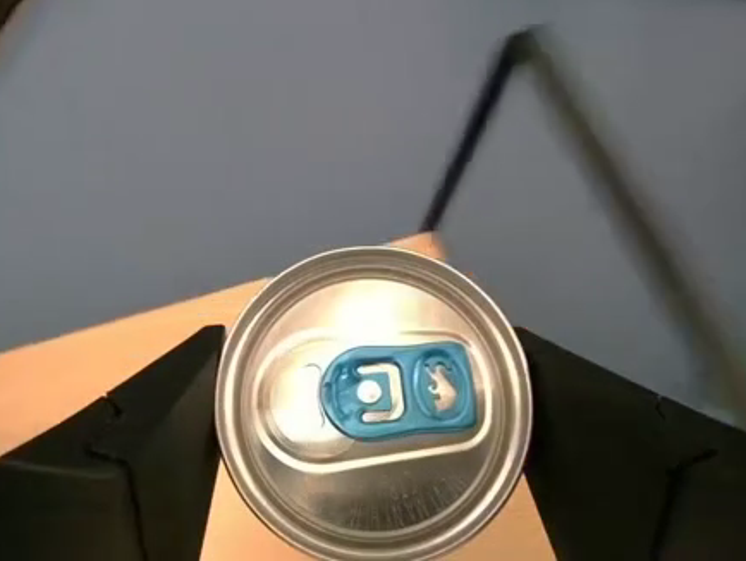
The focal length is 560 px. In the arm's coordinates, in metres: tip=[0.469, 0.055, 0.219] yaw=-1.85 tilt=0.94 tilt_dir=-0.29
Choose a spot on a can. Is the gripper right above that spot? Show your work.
Can: pixel (372, 393)
Spot straight below the gripper: (364, 354)
Error right in the picture ≈ 0.000 m
Error up in the picture ≈ -0.008 m
Picture right, in the arm's axes = (cos(yaw), sin(yaw)) = (cos(-1.85), sin(-1.85)) = (-0.276, -0.961)
Picture up, in the arm's axes = (-sin(yaw), cos(yaw)) = (0.961, -0.276)
Move = error right × picture right + error up × picture up = 0.000 × (-0.276, -0.961) + (-0.008) × (0.961, -0.276) = (-0.008, 0.002) m
New position = tip + move = (0.469, 0.055) + (-0.008, 0.002) = (0.461, 0.057) m
Distance to move = √((-0.008)² + 0.002²) = 0.008 m
Lined up (within 0.02 m)? 0.008 < 0.02, so yes
